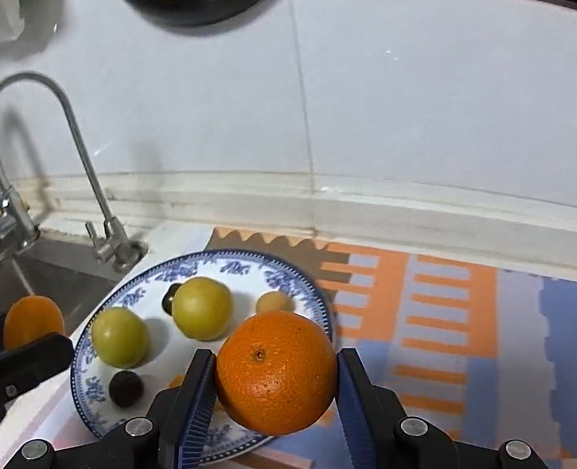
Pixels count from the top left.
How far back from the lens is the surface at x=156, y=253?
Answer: About 16in.
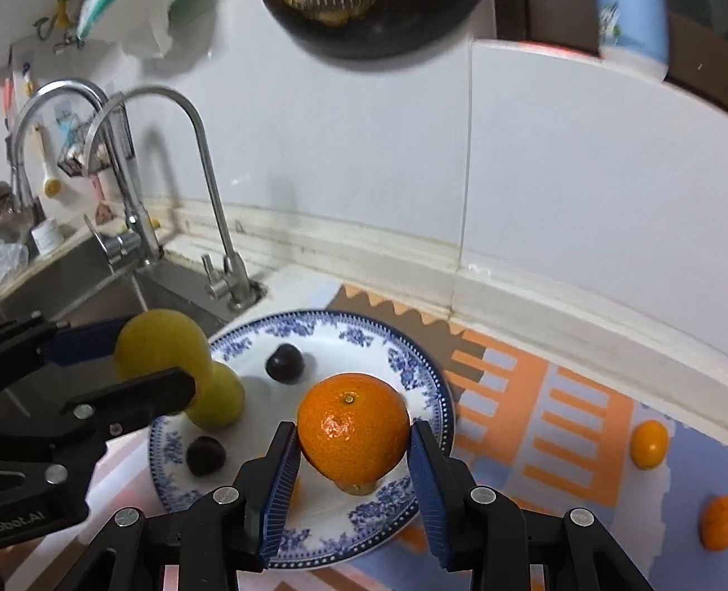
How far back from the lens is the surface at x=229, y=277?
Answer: About 14in.
